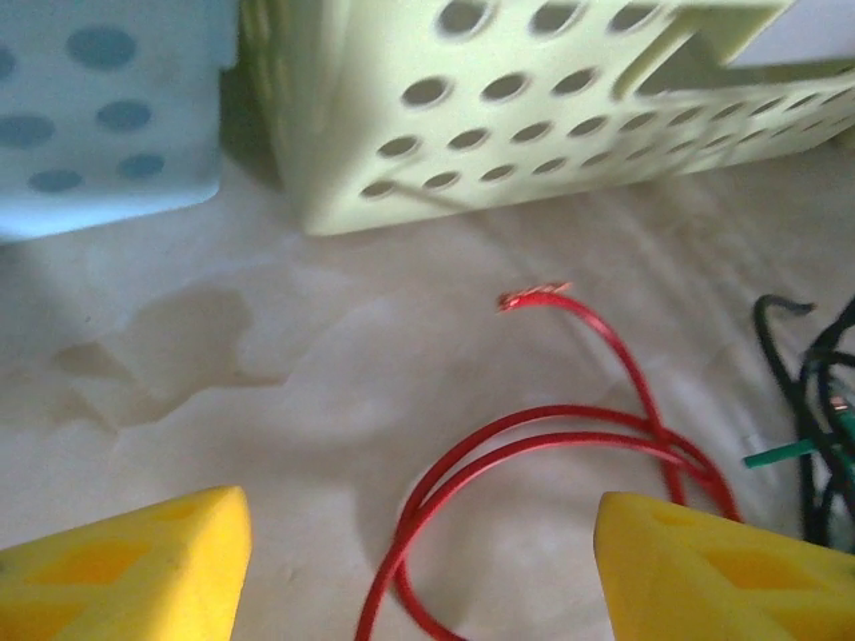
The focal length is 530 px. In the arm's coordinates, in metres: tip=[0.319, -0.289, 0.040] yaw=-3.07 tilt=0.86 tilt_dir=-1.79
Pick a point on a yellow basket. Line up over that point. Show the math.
Yellow basket: pixel (410, 110)
Where the gripper would land: (387, 517)
Offset right in the image ≈ -0.013 m (as if seen from straight overhead; perspective puts the point's pixel right of the landing spot)
Offset up in the image ≈ 0.061 m
Image right, in the arm's axes = (cos(yaw), sin(yaw)) = (cos(-3.07), sin(-3.07)) = (-0.997, -0.072)
Image up, in the arm's axes = (-sin(yaw), cos(yaw)) = (0.072, -0.997)
Move = offset right * image right + offset up * image up = -0.013 * (-0.997, -0.072) + 0.061 * (0.072, -0.997) = (0.017, -0.060) m
Goal = tip + move = (0.319, -0.289) + (0.017, -0.060) = (0.336, -0.349) m
Length of the move = sqrt(0.017^2 + (-0.060)^2) = 0.062 m
Lined up before the move (within 0.02 m)? 0.062 >= 0.02, so no
